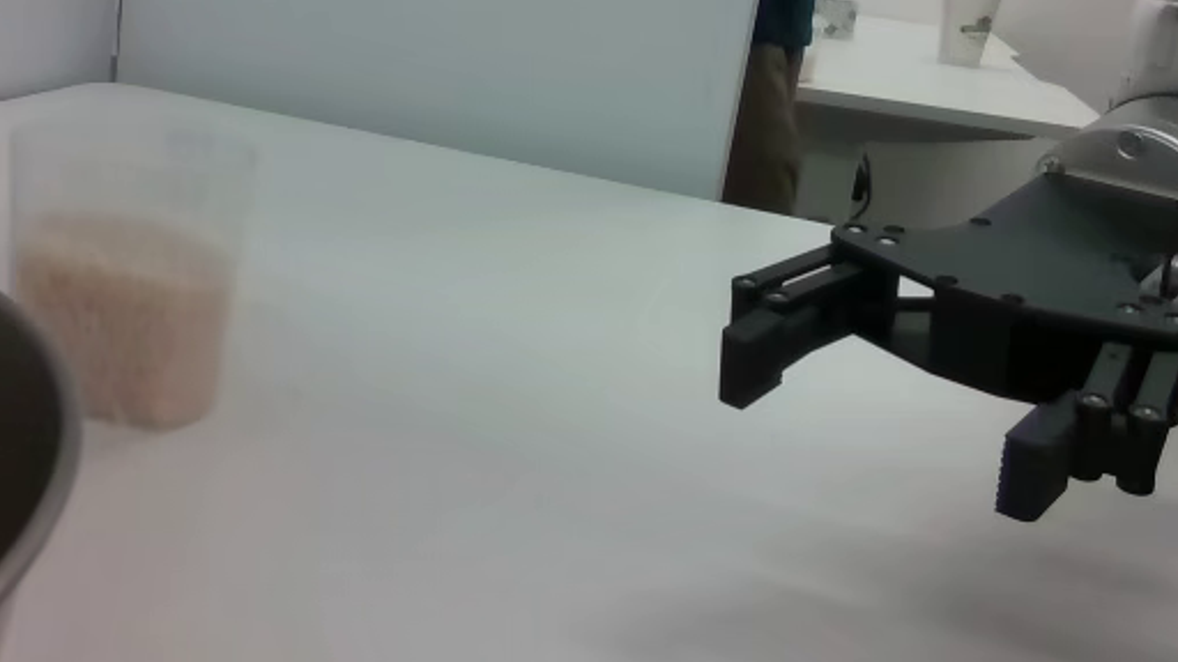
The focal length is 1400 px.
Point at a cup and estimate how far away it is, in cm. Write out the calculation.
Pixel: (127, 210)
Edge pixels: (12, 274), (235, 274)
Size in pixels = 235 - 12 = 223 px
Actual size ≈ 5.9 cm
Distance from the camera = focal length × actual size / size in pixels = 1400 × 5.9 / 223 = 37.0 cm
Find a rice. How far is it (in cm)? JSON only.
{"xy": [132, 297], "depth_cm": 37.5}
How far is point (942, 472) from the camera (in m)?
0.448
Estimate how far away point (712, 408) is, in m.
0.477
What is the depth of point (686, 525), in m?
0.388
